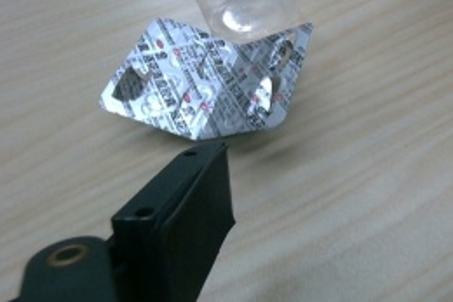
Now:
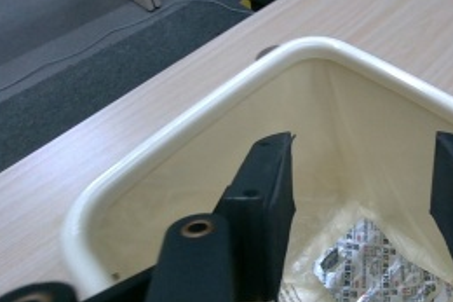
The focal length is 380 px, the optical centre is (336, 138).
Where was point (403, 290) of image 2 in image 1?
moved
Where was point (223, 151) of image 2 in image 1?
out of view
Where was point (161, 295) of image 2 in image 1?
on the gripper
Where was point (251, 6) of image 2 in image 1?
out of view
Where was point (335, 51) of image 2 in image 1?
out of view
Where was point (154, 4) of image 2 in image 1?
out of view
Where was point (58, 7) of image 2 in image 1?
out of view
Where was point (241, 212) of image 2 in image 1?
on the gripper
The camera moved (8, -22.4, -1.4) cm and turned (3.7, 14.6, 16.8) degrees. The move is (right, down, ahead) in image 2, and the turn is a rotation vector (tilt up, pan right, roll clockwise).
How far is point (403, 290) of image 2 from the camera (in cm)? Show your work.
Same point in image 1: it moved, so can't triangulate
Depth by eye ≈ 24.5 cm
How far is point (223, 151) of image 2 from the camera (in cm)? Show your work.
Same point in image 1: out of view, so can't triangulate
Depth by eye ≈ 19.3 cm
